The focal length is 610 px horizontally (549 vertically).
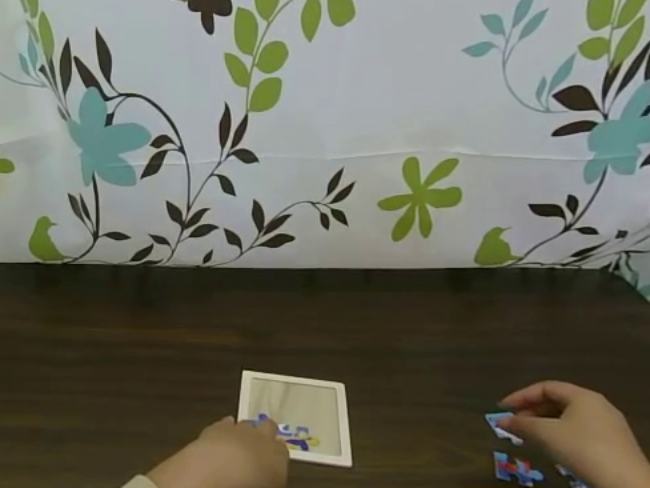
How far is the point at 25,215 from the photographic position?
709 mm

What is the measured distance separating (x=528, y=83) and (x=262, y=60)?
0.28 meters

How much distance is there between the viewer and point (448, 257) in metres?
0.87

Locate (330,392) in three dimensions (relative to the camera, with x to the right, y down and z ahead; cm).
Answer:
(0.2, 17.5, 68.5)

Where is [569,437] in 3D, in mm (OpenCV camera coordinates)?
(183, 165, 548)

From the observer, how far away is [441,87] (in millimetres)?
660

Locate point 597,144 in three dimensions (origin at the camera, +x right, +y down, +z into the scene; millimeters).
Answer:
(288, -123, 749)

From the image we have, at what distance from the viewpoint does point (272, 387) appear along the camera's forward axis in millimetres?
675

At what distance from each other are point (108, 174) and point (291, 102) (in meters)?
0.21

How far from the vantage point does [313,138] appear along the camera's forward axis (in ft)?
2.16

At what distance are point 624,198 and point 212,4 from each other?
55.4 centimetres

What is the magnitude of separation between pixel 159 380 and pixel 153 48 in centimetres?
38.3

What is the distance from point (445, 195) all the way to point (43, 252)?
1.647 feet

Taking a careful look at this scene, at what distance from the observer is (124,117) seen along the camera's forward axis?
22.45 inches

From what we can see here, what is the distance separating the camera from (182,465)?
42.8cm

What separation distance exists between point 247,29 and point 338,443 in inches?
17.70

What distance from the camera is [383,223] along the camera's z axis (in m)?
0.79

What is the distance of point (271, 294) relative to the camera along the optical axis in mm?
844
